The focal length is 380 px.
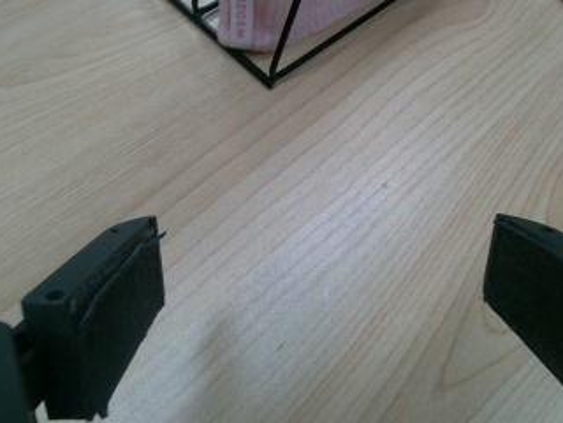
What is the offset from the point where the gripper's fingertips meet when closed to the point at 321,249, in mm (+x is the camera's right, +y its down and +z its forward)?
(6, 8, 42)

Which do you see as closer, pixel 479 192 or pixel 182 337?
pixel 182 337

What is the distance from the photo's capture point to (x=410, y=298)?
14.7 cm

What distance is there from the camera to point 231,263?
0.15 m

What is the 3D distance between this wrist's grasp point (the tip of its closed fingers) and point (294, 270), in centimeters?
4.2

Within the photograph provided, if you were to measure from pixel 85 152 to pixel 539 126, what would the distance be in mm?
214

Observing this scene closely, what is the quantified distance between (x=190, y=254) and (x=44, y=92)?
0.12 meters

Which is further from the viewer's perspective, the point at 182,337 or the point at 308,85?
the point at 308,85

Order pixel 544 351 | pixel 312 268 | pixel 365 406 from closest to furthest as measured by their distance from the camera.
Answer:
pixel 544 351
pixel 365 406
pixel 312 268

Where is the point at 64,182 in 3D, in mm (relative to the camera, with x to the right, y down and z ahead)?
(-96, -13, 168)

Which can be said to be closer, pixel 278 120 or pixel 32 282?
pixel 32 282

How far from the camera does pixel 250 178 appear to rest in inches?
6.67

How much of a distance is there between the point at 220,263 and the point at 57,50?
5.92 inches

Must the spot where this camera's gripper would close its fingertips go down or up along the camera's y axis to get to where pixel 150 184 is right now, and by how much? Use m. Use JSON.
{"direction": "up", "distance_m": 0.020}

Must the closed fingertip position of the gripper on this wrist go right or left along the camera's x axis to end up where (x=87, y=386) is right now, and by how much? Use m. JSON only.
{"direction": "left", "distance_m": 0.043}

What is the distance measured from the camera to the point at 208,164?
0.17 m

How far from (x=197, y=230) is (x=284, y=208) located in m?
0.04

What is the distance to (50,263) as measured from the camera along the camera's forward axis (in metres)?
0.15

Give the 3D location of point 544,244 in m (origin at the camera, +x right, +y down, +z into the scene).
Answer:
(0.054, 0.007, 0.078)

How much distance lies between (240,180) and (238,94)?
0.05 m

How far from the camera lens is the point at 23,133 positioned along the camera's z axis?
18.0 cm

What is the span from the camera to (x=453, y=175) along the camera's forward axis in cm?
17.0

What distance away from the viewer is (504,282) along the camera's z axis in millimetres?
91

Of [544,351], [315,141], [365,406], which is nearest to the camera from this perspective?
[544,351]

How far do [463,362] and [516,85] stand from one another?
0.14 m

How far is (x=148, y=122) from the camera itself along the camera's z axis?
182 mm

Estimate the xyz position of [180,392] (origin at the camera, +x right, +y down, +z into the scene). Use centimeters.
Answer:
(-3.6, 6.3, 13.4)
